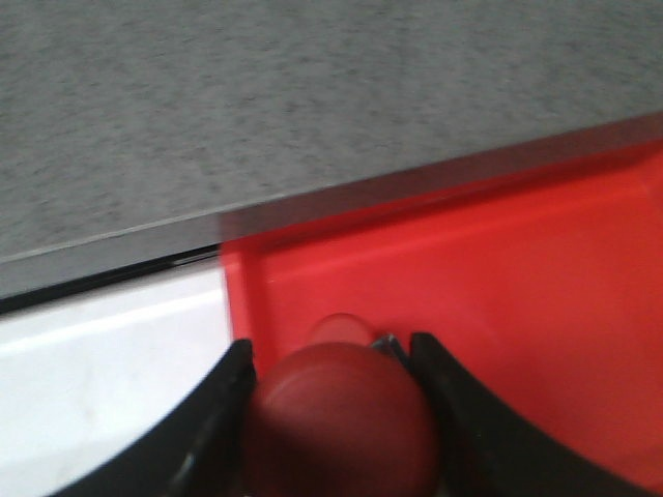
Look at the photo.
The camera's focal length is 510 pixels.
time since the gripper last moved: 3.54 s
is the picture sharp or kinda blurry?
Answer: kinda blurry
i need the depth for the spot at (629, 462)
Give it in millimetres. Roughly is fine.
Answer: 301
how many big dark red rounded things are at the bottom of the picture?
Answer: one
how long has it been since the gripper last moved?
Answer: 3.54 s
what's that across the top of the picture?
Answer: a grey speckled surface
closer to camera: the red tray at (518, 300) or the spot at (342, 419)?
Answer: spot at (342, 419)
